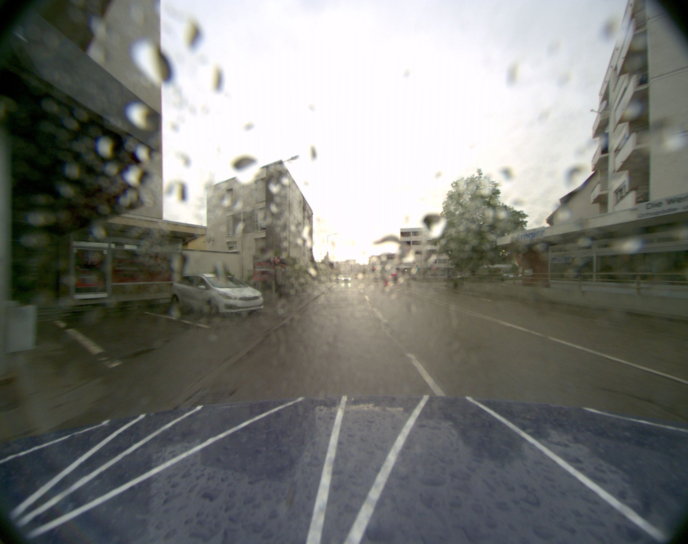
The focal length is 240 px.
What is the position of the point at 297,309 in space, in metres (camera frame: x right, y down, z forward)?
(-2.10, 1.50, 10.62)

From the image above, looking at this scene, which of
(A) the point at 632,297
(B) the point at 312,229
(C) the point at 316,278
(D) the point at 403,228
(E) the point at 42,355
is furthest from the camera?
(D) the point at 403,228

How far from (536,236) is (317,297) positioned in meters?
14.2

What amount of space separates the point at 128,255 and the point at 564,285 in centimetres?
2371

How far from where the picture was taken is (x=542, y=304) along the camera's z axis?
1344 centimetres

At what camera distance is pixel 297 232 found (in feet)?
91.9

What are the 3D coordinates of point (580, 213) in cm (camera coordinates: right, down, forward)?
(2198, -569, 2262)

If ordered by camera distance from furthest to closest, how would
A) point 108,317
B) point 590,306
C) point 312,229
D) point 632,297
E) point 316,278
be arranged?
point 312,229, point 316,278, point 590,306, point 632,297, point 108,317

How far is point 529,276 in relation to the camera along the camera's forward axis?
1749cm

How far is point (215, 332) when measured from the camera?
6.86 metres

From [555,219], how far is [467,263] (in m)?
9.72

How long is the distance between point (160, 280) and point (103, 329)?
6237mm

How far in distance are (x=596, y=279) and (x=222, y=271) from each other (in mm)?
24216

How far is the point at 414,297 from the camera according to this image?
1546 cm

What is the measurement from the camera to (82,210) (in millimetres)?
5031

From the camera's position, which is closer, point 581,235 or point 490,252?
point 581,235

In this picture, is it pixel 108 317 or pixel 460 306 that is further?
pixel 460 306

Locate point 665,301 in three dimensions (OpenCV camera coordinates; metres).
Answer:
(11.44, 0.96, 8.64)

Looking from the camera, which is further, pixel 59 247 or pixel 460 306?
pixel 59 247

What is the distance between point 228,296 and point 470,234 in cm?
2779

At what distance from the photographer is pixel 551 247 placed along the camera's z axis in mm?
15560

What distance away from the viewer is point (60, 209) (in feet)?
21.1

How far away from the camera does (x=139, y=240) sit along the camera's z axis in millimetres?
13590
